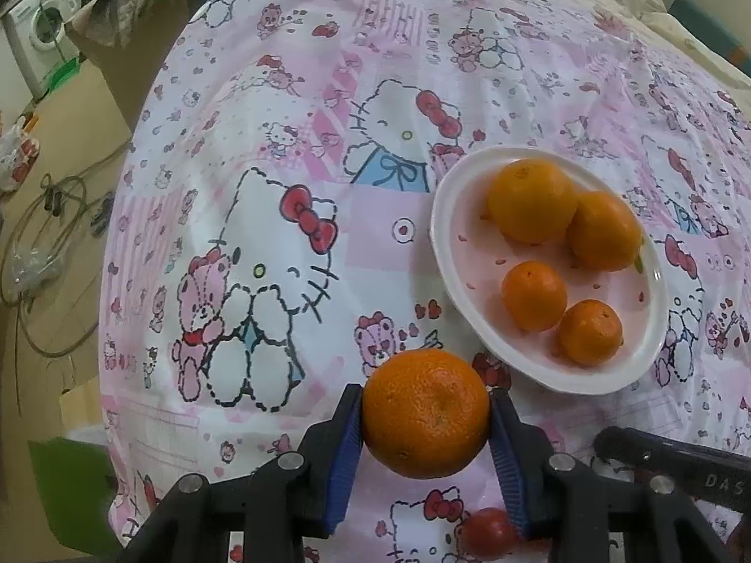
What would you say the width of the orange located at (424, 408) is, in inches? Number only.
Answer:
1.6
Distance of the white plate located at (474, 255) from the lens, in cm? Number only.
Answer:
22.9
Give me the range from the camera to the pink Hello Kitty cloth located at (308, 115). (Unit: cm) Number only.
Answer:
22.3
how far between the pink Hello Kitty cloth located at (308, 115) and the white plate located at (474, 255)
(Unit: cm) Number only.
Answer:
16.3
